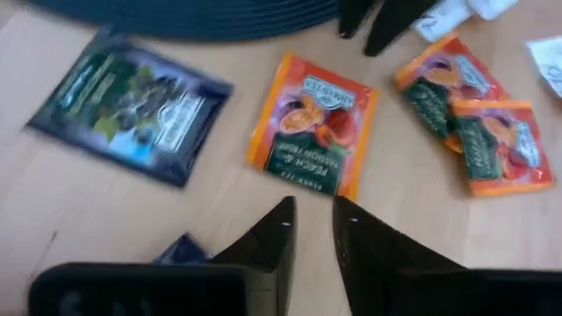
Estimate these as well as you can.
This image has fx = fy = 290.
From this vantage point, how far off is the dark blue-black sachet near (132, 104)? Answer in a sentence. Relative to the camera, the dark blue-black sachet near (132, 104) sits at a depth of 145 millimetres.
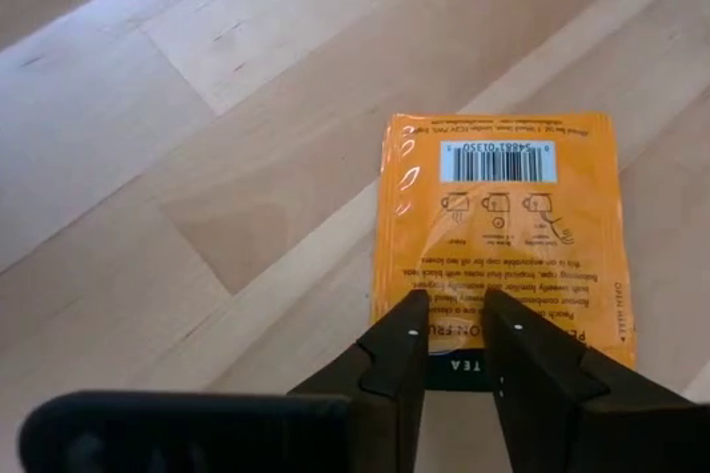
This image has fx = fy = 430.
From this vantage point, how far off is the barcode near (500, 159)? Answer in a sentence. Relative to the camera, the barcode near (500, 159) sits at a depth of 104 millimetres.
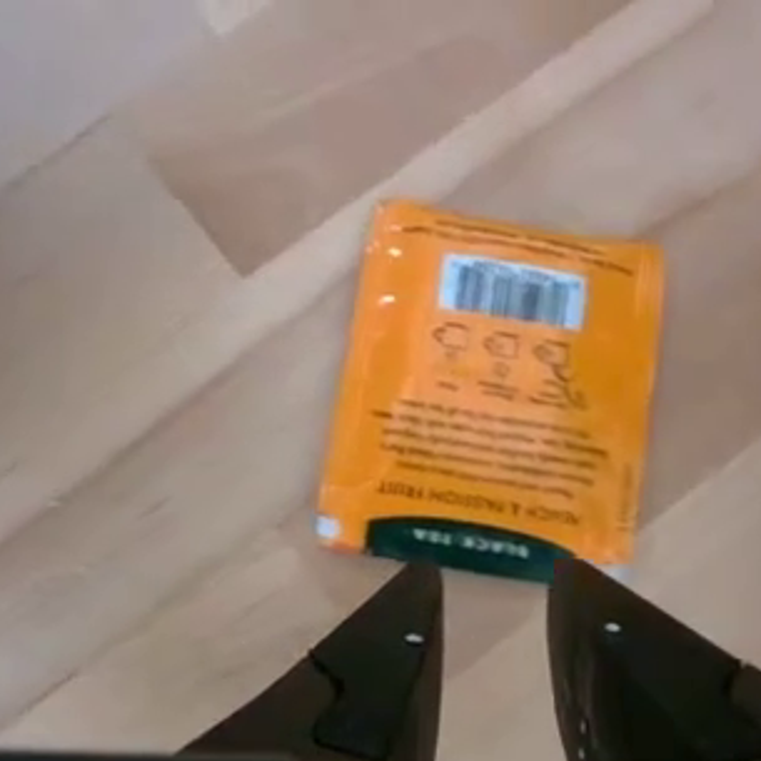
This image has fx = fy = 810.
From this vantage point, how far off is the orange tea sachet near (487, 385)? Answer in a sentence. Relative to the camera, the orange tea sachet near (487, 385) sits at a depth of 168 millimetres.
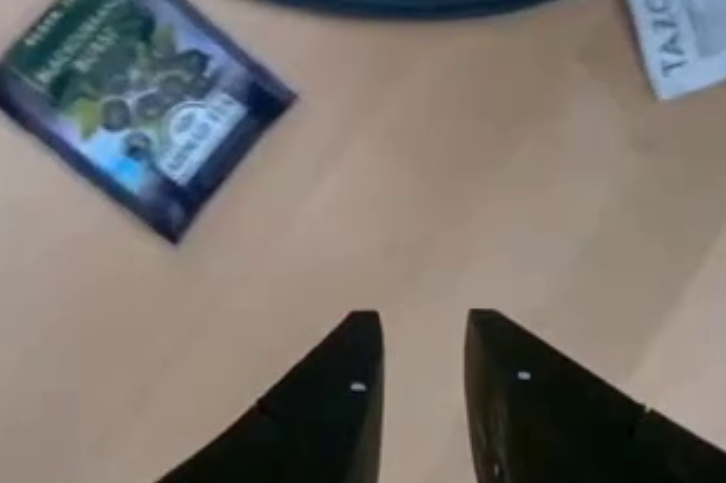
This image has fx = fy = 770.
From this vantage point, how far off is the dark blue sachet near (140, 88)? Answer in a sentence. Relative to the camera, the dark blue sachet near (140, 88) sits at a depth of 239 millimetres.
